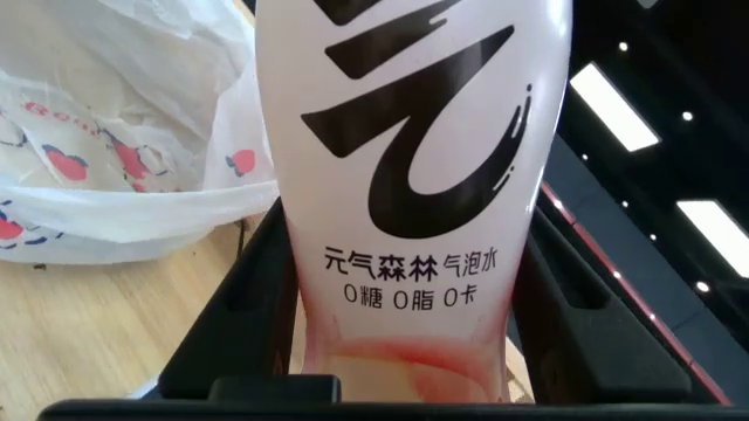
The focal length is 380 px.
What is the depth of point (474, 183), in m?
0.071
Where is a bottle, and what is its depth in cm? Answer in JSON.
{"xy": [417, 176], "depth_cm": 6.9}
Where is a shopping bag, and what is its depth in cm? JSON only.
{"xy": [105, 129], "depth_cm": 36.6}
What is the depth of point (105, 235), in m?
0.210
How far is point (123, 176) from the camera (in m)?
0.336
